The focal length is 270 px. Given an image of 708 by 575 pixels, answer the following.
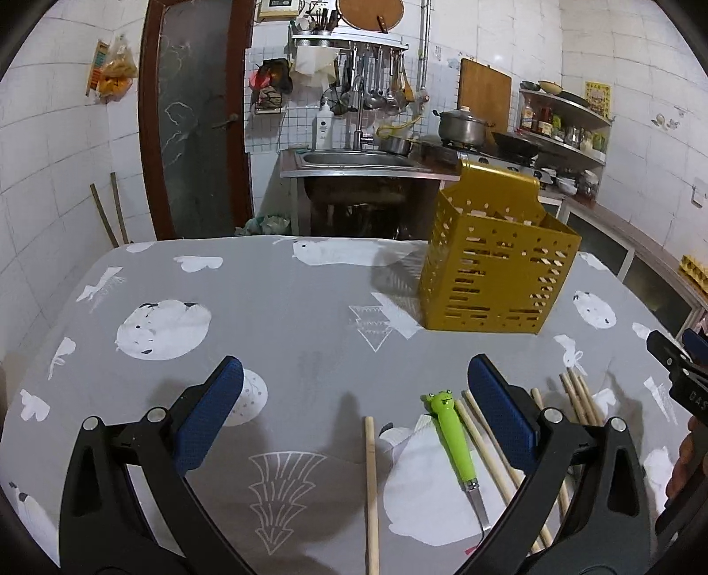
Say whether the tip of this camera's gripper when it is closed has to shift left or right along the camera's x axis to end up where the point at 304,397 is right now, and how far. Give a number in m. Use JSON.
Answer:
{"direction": "left", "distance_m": 0.039}

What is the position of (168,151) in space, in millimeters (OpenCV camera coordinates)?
(-1010, -714, 1111)

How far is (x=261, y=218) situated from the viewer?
52.73 inches

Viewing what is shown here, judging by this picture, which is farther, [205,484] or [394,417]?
[394,417]

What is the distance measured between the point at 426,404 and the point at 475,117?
1312mm

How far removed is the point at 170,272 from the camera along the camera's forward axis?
31.3 cm

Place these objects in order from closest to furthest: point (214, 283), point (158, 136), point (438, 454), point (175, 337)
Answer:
point (438, 454)
point (175, 337)
point (214, 283)
point (158, 136)

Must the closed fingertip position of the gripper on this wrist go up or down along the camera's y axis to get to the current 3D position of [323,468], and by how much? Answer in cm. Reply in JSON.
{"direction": "down", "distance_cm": 9.1}

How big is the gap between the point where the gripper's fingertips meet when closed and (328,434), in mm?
89

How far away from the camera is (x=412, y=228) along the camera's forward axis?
1252 mm

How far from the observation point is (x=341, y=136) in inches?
50.90

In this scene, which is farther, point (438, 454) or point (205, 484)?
point (438, 454)

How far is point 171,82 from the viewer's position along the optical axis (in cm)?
89.1

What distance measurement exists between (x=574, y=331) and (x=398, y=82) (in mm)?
1418

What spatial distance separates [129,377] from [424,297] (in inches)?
12.52

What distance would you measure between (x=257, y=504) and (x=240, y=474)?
25 millimetres

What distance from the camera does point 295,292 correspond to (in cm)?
30.6

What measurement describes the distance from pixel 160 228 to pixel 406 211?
1.42 meters

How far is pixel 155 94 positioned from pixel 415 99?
1.42 metres

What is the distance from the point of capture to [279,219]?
1220 millimetres

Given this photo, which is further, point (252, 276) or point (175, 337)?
point (252, 276)

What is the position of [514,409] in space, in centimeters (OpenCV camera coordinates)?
(4.9, 3.9, 6.6)

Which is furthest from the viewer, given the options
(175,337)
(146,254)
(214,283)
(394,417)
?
(146,254)

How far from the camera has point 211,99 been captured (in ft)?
3.38

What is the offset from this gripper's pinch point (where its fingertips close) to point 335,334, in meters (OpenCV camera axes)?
(-0.018, 0.016, 0.128)

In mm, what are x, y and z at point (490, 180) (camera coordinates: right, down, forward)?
(146, -109, 253)

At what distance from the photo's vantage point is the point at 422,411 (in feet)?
0.64
